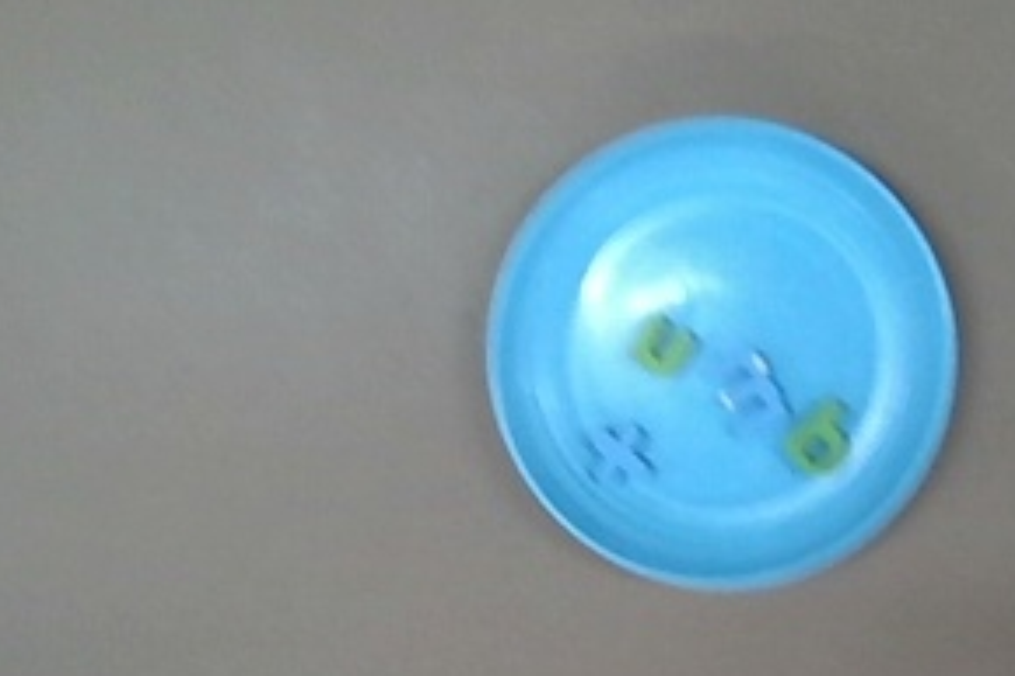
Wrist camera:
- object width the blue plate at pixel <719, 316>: 199 mm.
